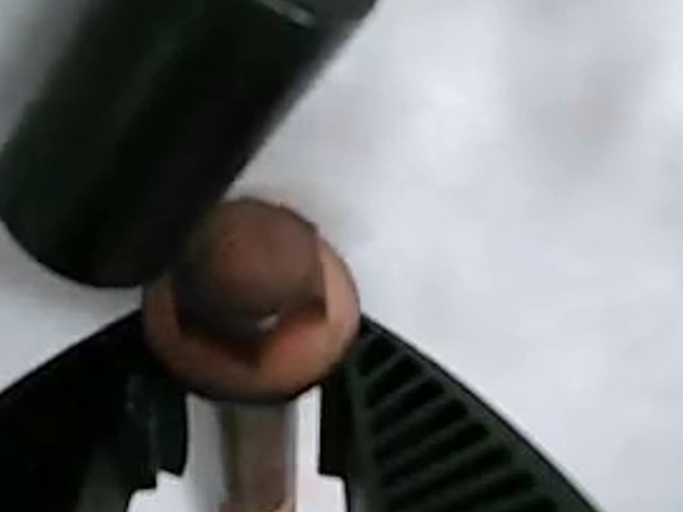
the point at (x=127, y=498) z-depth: 12 cm.
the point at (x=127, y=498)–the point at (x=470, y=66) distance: 6 cm.
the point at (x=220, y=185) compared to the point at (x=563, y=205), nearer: The point at (x=220, y=185).
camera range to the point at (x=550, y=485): 10 cm.
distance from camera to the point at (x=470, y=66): 10 cm.
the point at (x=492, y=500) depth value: 10 cm.
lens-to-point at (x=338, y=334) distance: 12 cm.
